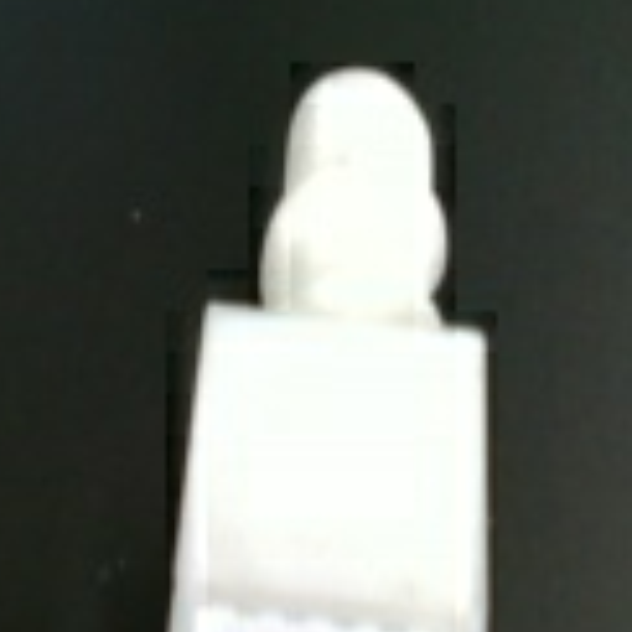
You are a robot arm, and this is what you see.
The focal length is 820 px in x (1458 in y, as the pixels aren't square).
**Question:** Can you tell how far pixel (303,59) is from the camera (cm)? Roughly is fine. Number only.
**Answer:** 14

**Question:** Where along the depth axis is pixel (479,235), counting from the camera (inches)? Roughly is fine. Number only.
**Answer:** 5

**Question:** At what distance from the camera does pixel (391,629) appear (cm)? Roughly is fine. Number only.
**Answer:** 8

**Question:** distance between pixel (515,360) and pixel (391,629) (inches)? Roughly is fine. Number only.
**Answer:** 2

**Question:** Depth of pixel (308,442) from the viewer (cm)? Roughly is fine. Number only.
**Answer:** 9

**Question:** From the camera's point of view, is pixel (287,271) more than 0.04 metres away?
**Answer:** yes

